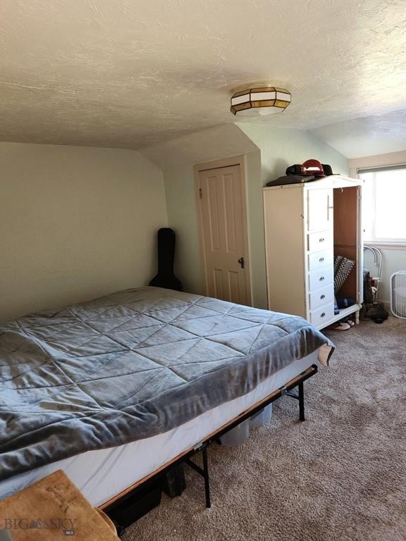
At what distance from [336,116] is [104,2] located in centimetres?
252

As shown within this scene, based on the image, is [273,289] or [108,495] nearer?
[108,495]

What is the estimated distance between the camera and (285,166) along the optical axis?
351cm

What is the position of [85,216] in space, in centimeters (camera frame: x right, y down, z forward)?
(-121, -56, 361)

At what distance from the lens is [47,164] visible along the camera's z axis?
10.9 feet

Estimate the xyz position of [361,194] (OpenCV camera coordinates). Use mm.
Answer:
(1779, -856, 3912)

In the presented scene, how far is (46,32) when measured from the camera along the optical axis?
1.29m

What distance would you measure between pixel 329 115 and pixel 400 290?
220cm

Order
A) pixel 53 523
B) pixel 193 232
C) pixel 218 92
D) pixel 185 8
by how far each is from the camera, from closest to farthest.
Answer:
pixel 53 523 < pixel 185 8 < pixel 218 92 < pixel 193 232

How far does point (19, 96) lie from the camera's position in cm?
197

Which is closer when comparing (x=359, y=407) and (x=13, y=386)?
(x=13, y=386)

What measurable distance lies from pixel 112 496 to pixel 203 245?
9.59ft

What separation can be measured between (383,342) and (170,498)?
2618mm

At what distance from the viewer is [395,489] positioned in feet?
5.89

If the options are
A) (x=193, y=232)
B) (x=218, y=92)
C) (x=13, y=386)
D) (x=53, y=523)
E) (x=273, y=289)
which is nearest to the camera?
(x=53, y=523)

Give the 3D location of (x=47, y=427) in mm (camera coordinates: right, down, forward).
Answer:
(-600, 606, 1350)

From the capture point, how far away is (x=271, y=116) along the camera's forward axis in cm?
290

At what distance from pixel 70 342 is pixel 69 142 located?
1984 millimetres

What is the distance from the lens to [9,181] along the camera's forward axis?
3.10 metres

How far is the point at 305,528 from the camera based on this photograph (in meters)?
1.62

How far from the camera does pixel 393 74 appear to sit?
6.77ft

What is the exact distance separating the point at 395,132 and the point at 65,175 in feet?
11.1
